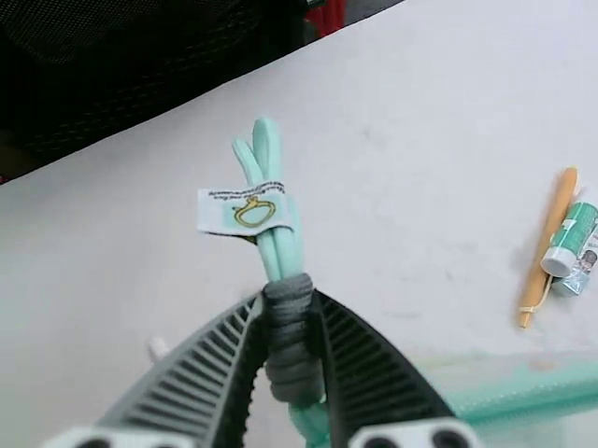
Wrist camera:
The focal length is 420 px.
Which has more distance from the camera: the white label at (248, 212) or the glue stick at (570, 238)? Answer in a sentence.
In terms of distance to the camera, between the glue stick at (570, 238) and the white label at (248, 212) the larger belongs to the glue stick.
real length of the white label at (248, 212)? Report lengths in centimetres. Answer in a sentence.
The real-world length of the white label at (248, 212) comes to approximately 2.9 cm.
